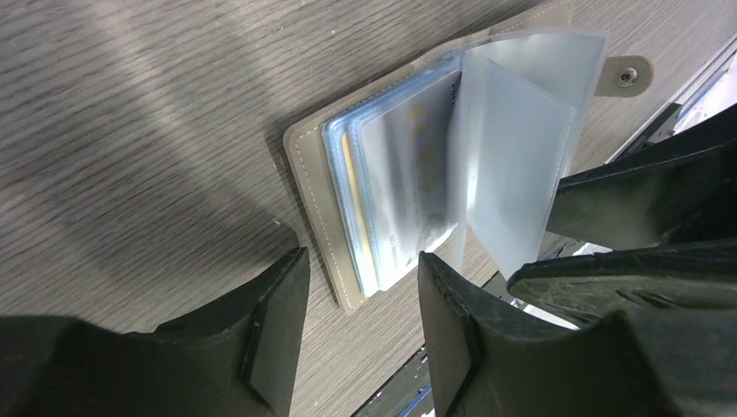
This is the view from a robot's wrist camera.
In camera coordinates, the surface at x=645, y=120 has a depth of 39.2 centimeters.
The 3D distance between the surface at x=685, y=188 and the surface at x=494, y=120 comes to 7.6 centimeters.
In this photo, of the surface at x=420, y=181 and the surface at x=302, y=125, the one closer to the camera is the surface at x=302, y=125.
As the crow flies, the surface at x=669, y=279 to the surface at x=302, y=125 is 12.1 centimeters.
